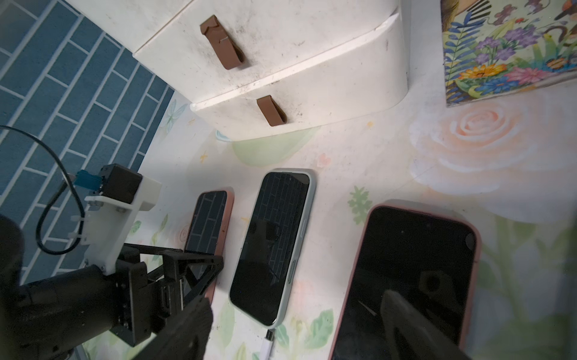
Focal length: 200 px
Give the lateral move that would center the gripper on the point located at (x=270, y=339). Answer: Estimate: 2.1 centimetres left.
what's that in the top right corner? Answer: It's a flat item with a colorful print of flowers and leaves, maybe a book or a picture.
For this image, determine the depth of the point located at (x=270, y=339). Answer: Maybe 19.3 centimetres.
Q: Based on the wrist camera image, which vertical direction must the end effector shift to point directly at the point located at (x=270, y=339)? Answer: Go down.
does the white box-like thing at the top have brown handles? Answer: Yes, two brown ones
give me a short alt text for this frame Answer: Robot gripper beside phones on a floral surface
